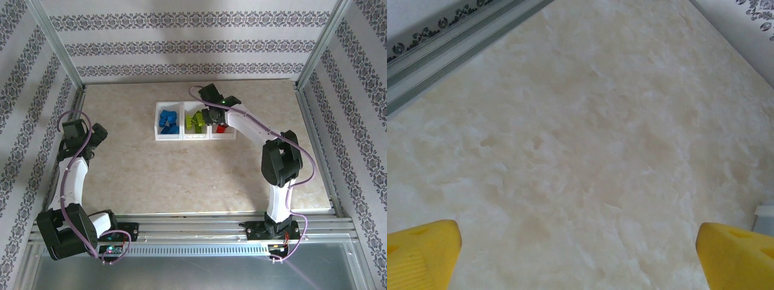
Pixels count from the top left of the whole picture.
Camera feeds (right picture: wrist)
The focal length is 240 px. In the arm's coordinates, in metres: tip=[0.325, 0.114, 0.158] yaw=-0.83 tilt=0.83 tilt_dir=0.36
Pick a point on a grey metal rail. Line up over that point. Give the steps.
Grey metal rail: at (453, 45)
Spot straight below the gripper: (519, 226)
Error right in the image ~ -0.082 m
Error up in the image ~ 0.181 m
Image right, in the arm's axes = (cos(yaw), sin(yaw)) = (cos(-0.83), sin(-0.83)) = (0.675, -0.738)
Image up, in the arm's axes = (-sin(yaw), cos(yaw)) = (0.738, 0.675)
Move = error right * image right + error up * image up = -0.082 * (0.675, -0.738) + 0.181 * (0.738, 0.675) = (0.078, 0.183) m
Target = tip + move = (0.325, 0.114) + (0.078, 0.183) = (0.403, 0.297) m
Length of the move = sqrt(0.078**2 + 0.183**2) = 0.199 m
Already lined up (within 0.02 m)? 0.199 >= 0.02, so no
